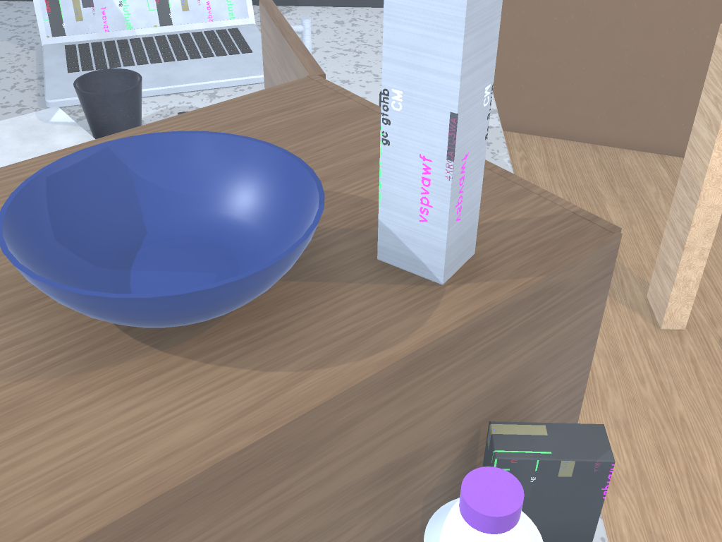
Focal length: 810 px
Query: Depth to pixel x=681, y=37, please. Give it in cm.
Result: 271.2 cm
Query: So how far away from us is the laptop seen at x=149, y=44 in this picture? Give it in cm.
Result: 121.6 cm
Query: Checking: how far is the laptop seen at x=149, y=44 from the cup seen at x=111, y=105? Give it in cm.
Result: 33.3 cm
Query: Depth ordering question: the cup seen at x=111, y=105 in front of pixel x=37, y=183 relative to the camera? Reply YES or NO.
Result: NO
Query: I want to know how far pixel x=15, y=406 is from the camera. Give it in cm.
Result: 37.1 cm
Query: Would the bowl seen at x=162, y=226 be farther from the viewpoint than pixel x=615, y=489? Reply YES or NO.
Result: NO
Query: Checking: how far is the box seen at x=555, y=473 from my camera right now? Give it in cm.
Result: 47.1 cm
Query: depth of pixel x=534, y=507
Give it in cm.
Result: 48.9 cm
